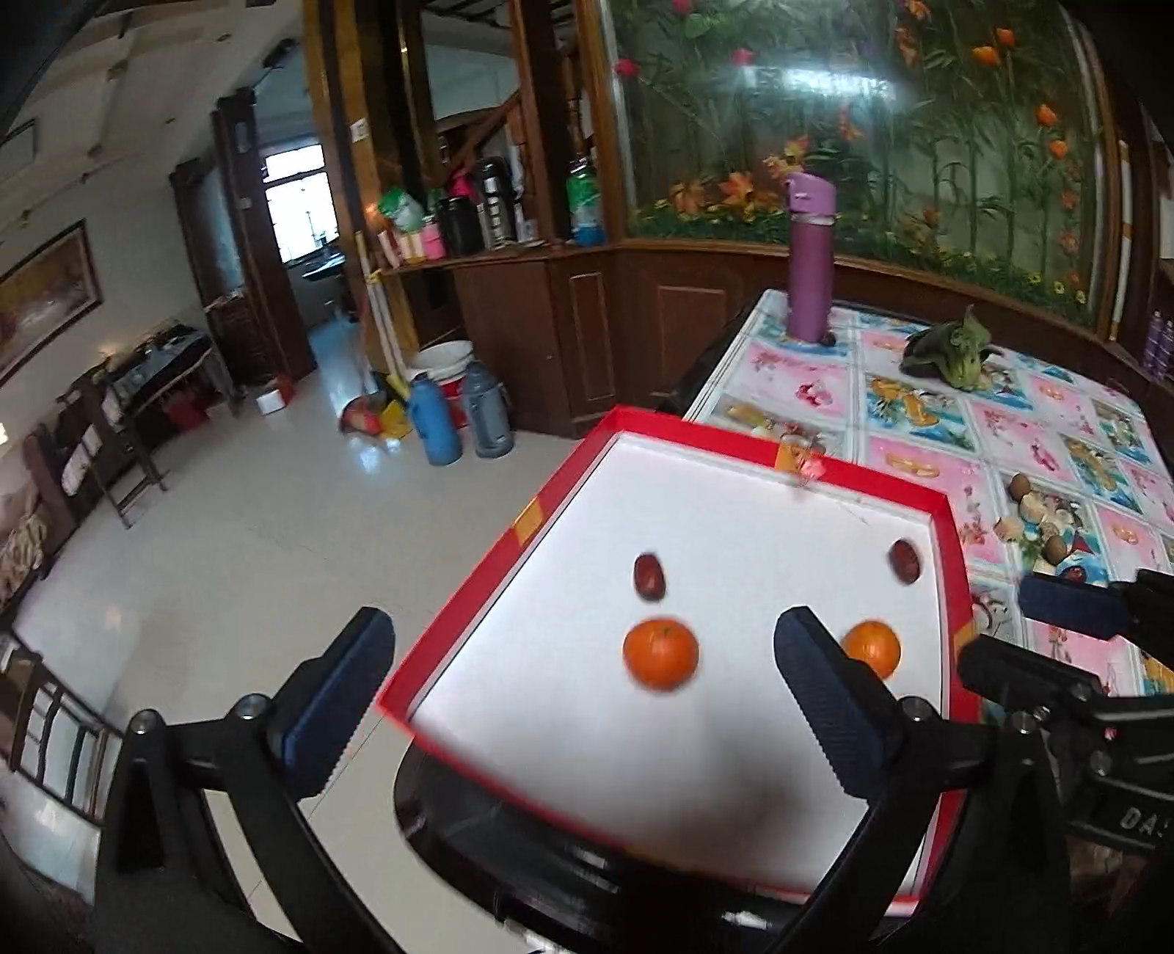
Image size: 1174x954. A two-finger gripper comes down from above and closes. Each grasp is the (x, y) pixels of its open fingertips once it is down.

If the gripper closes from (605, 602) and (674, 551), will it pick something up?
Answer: Yes

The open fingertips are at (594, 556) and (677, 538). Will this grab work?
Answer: No

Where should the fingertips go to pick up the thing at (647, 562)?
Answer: [[614, 586], [680, 580]]

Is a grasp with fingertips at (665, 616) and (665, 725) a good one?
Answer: Yes

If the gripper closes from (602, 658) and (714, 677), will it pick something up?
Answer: Yes

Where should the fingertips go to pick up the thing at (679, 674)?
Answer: [[599, 659], [716, 673]]

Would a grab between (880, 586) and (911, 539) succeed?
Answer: Yes

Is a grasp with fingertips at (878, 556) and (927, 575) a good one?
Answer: Yes

